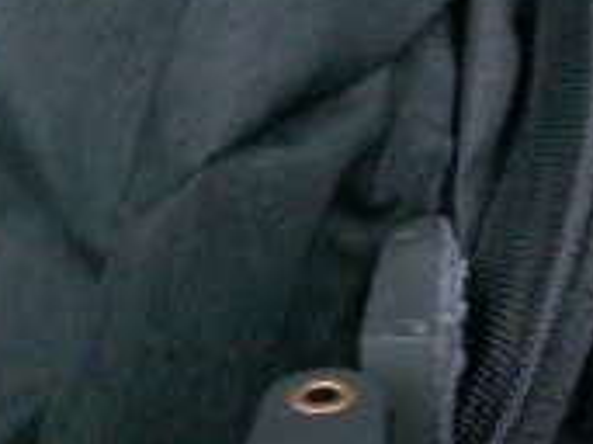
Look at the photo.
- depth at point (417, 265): 8.6 cm
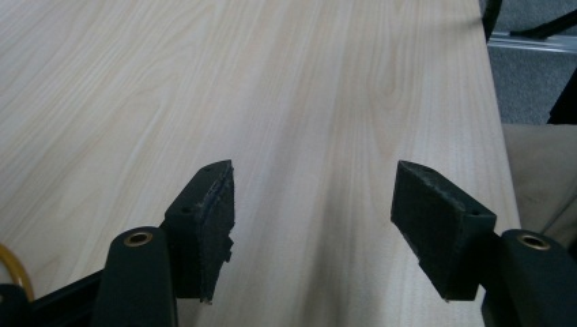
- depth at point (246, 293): 14.5 cm
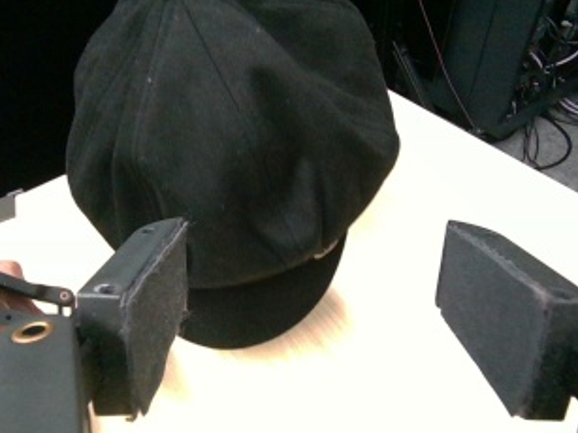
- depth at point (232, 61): 19.5 cm
